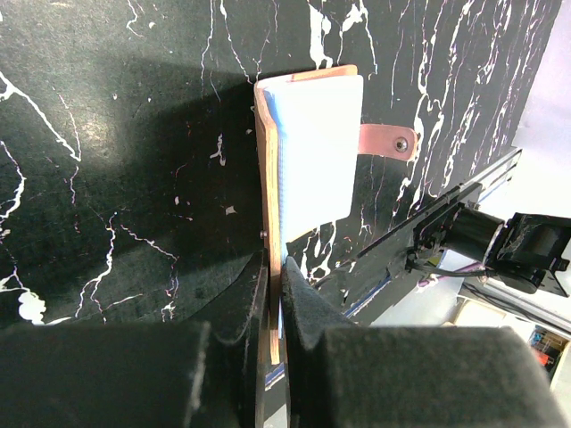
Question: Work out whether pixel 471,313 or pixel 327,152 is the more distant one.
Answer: pixel 471,313

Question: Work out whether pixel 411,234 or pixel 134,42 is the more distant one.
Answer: pixel 411,234

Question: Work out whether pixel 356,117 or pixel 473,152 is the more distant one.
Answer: pixel 473,152

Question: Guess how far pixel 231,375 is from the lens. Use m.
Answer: 0.049

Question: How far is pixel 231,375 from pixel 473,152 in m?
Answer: 0.497

